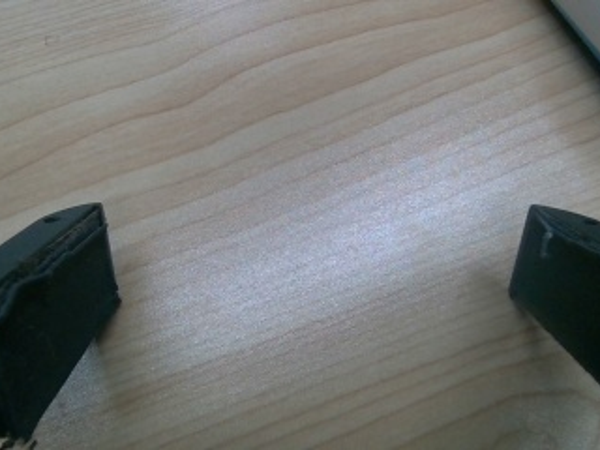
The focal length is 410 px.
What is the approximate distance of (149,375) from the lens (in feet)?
0.297

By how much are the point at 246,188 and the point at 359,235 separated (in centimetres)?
3.2

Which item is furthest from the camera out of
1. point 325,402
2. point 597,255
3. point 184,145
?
point 184,145

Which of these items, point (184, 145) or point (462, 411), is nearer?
point (462, 411)

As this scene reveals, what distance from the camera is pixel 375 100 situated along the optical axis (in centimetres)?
12.2

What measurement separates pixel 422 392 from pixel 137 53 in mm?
125

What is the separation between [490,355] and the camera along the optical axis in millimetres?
96

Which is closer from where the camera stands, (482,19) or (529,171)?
(529,171)

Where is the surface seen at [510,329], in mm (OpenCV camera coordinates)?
(50, 25, 98)

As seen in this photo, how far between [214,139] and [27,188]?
52 mm

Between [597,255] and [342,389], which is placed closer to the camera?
[597,255]

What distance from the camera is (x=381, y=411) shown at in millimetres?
90

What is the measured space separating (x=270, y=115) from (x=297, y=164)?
0.059 feet

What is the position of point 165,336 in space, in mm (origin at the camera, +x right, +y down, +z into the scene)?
(-31, 26, 94)

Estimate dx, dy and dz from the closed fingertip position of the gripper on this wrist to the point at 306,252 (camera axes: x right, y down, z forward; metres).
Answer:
(-0.005, 0.005, -0.008)

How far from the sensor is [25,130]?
0.114 metres

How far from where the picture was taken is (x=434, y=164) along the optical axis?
4.53 inches

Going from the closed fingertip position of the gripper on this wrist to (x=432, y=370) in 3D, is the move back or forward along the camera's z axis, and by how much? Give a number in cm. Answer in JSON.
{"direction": "back", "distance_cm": 1.8}

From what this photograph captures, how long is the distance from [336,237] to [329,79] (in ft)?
0.169

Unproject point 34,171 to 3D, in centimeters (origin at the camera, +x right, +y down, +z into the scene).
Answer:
(-7.3, -1.5, 10.9)

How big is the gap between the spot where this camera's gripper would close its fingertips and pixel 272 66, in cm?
5.5

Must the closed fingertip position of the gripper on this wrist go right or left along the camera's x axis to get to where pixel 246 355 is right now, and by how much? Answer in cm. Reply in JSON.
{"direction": "left", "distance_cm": 1.9}

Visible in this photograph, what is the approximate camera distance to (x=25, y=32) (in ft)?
0.417

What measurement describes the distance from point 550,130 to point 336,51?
0.068 m

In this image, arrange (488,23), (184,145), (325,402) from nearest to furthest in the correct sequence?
(325,402) < (184,145) < (488,23)

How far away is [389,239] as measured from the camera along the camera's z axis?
10.6 cm

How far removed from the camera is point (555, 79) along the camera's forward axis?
0.422 ft
